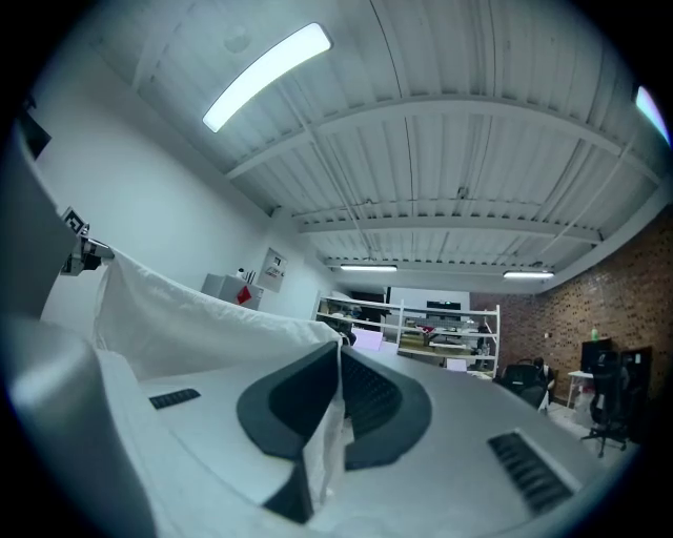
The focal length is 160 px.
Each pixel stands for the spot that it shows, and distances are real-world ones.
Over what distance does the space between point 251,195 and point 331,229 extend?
4.386ft

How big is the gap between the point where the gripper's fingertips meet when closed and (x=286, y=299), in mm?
2658

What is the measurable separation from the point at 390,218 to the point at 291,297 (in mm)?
2077

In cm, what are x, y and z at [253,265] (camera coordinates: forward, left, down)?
(211.0, 122.5, -3.5)

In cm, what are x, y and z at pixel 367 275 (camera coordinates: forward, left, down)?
(400.6, -72.7, 20.8)

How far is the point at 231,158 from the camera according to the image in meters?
1.54

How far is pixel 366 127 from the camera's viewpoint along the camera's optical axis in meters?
1.10

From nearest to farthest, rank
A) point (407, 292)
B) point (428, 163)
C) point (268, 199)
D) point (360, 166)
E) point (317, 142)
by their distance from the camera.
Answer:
point (317, 142) → point (428, 163) → point (360, 166) → point (268, 199) → point (407, 292)

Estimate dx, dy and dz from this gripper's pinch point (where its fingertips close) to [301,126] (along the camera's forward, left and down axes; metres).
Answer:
(1.059, 0.347, -1.375)

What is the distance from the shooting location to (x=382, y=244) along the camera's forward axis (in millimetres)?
2937

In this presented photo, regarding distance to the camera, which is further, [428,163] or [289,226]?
[289,226]

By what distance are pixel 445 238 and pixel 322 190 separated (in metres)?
2.03

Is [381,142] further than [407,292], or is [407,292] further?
[407,292]

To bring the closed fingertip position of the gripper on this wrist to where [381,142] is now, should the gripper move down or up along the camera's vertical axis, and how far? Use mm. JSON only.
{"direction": "up", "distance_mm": 1209}

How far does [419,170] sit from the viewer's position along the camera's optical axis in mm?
1372

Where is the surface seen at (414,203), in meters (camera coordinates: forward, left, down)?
(1.797, -0.951, -0.812)

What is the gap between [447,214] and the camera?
1812mm

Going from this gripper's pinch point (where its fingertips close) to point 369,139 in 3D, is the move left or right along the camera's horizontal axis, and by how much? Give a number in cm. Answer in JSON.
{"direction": "right", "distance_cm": 28.6}

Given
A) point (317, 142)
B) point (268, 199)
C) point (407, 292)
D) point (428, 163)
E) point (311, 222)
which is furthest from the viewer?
point (407, 292)

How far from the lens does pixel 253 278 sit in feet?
6.63

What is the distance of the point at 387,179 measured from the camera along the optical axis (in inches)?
62.37

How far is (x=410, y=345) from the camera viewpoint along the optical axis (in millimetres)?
2622

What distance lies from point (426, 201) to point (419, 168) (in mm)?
479

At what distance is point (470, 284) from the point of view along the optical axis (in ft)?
9.71

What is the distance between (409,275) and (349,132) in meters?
3.21

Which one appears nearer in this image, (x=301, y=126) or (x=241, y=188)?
(x=301, y=126)

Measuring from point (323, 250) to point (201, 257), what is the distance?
259.4 centimetres
